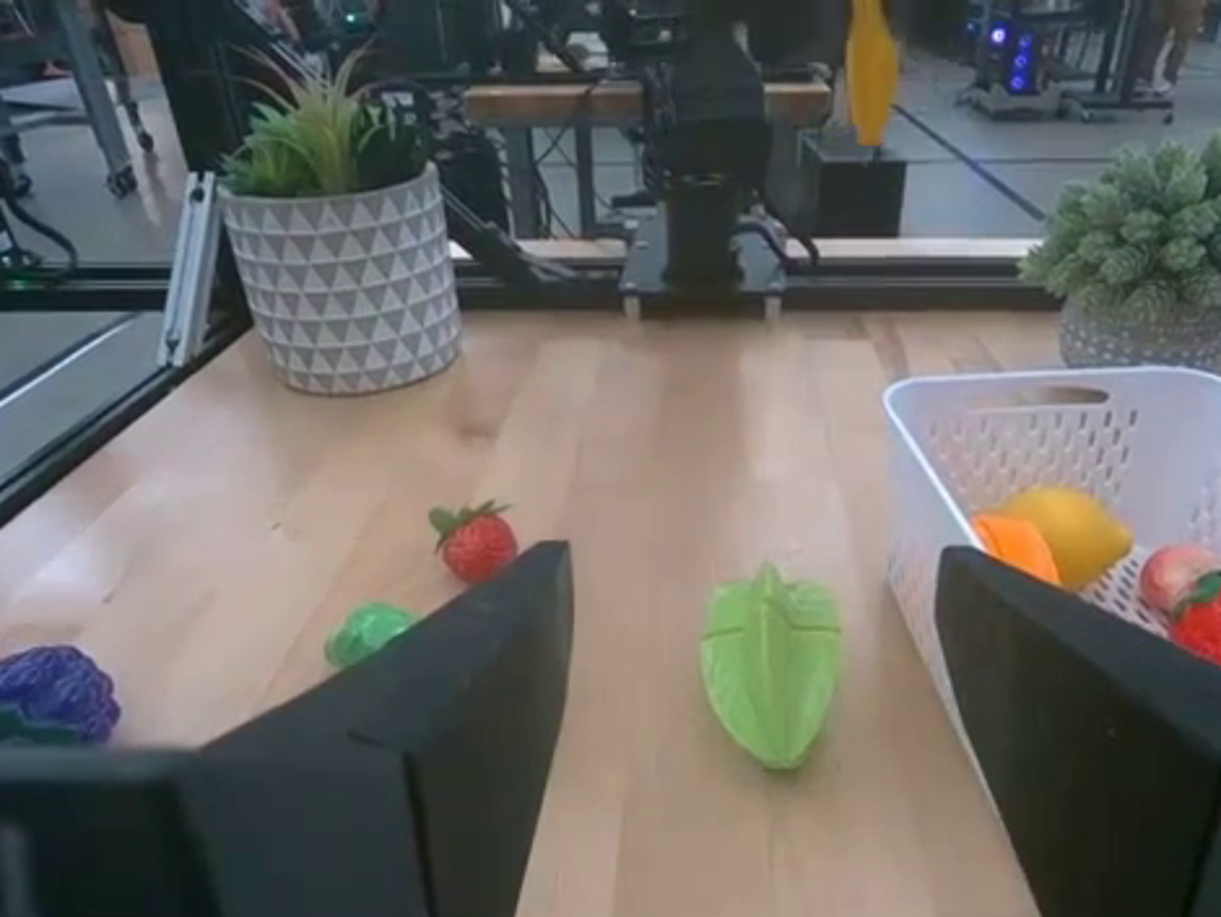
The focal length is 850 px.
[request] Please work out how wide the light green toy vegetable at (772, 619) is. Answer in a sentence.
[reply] The width of the light green toy vegetable at (772, 619) is 4.7 cm.
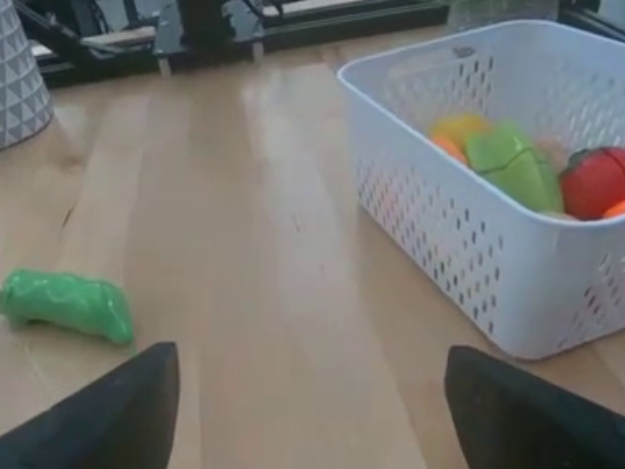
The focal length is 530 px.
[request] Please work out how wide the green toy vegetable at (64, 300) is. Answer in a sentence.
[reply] The width of the green toy vegetable at (64, 300) is 2.9 cm.
